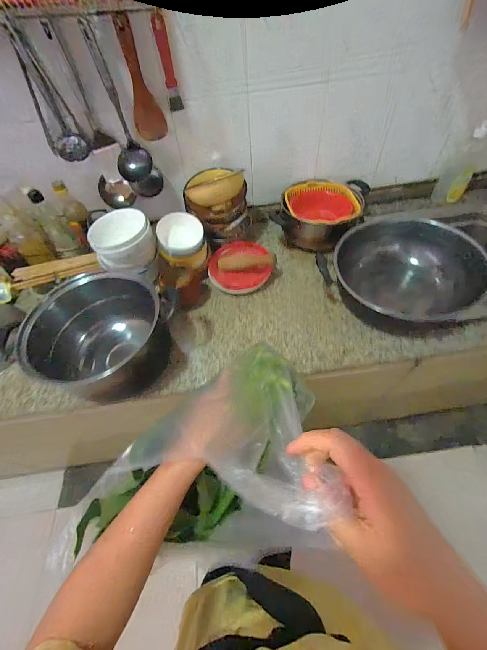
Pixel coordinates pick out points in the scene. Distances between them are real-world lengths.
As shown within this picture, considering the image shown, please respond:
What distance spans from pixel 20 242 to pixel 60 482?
27.09 inches

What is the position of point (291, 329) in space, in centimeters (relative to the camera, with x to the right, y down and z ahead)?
(12.2, 1.2, 70.6)

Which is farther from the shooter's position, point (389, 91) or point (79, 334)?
point (389, 91)

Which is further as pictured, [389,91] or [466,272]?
[389,91]

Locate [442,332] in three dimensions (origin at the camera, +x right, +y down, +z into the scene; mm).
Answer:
(488, 18, 678)

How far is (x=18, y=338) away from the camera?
560 millimetres

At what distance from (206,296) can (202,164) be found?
392 millimetres

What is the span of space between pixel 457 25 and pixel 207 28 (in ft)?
1.983

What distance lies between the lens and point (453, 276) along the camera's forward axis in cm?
68.5

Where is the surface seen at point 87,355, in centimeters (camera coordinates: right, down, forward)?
(-39.5, 7.8, 70.0)

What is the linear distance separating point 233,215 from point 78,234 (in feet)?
1.551

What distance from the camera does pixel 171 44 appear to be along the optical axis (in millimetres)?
609

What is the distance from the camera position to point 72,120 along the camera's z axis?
0.683m

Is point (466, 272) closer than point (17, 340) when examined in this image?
No

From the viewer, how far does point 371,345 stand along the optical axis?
667 millimetres

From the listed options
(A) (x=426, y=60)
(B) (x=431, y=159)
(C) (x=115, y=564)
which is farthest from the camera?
(B) (x=431, y=159)

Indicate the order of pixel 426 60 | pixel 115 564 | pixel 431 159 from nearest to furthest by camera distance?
pixel 115 564 < pixel 426 60 < pixel 431 159

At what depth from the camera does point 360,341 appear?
2.215 ft

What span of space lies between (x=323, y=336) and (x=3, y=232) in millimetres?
939

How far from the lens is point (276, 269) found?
0.832m

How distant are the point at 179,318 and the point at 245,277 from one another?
245 millimetres

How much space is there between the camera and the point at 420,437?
144.5cm

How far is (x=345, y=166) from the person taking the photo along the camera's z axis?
955 millimetres
